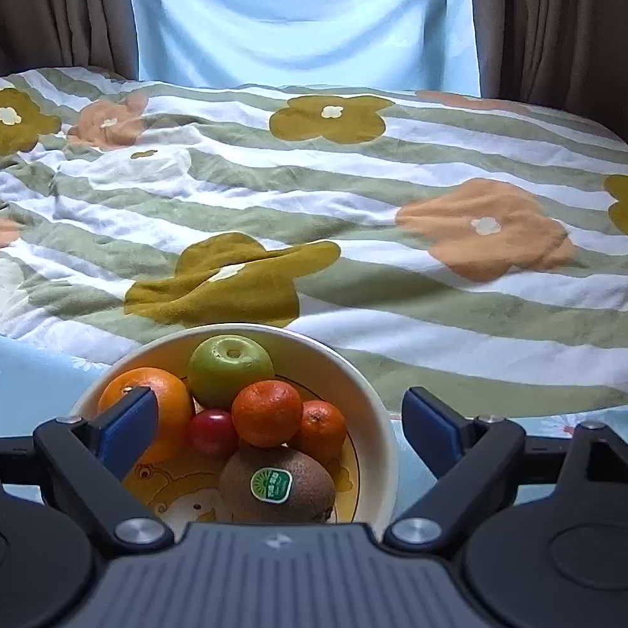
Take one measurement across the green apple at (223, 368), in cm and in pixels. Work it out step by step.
True size: about 5.0 cm
Edges: (191, 392), (259, 344)
Apparent size = sqrt((259 - 191)^2 + (392 - 344)^2) = 83 px
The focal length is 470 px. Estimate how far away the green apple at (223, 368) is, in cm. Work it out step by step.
Distance = focal length * true size / apparent size = 470 * 5.0 / 83 = 28.3 cm
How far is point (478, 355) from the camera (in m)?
0.529
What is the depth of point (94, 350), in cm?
58.6
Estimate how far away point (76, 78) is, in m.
1.319
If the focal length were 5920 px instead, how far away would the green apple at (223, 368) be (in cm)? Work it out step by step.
Distance = focal length * true size / apparent size = 5920 * 5.0 / 83 = 356.6 cm
